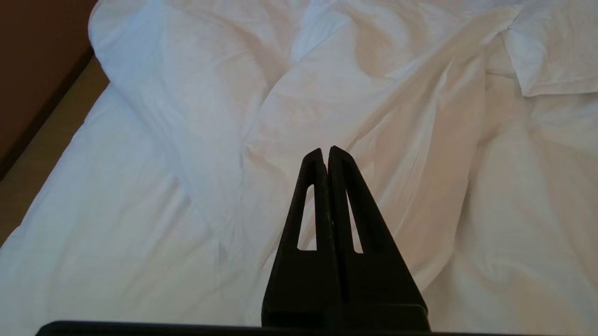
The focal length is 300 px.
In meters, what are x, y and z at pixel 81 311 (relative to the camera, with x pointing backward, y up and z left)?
(-0.303, -0.138, 0.220)

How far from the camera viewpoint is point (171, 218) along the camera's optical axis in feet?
1.196

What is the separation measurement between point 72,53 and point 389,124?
5.492 ft

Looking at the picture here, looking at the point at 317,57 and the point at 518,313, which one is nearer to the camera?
the point at 518,313

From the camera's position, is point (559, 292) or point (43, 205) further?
point (43, 205)

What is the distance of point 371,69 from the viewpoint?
344 mm

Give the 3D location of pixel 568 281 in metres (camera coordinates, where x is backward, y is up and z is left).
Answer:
(-0.225, -0.080, -0.198)

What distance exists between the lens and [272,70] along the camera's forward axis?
38.6 centimetres

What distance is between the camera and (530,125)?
40.5cm

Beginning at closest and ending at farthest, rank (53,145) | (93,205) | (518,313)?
1. (518,313)
2. (93,205)
3. (53,145)

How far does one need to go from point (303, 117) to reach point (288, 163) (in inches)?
2.58

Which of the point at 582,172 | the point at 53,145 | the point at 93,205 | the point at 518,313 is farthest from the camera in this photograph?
the point at 53,145

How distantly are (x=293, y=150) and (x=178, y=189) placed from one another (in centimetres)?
19.5

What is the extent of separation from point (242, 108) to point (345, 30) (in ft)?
0.548

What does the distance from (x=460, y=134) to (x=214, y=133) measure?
0.262 metres

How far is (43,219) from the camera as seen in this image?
37.3cm

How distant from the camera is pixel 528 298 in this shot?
0.222 meters

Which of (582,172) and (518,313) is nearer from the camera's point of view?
(518,313)

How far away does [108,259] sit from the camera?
1.092 feet

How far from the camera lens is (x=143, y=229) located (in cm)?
35.5

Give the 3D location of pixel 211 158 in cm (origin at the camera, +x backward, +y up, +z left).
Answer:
(-34.0, 1.6, 10.0)

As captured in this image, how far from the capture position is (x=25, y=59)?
1.167 m

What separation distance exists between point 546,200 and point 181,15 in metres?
0.503
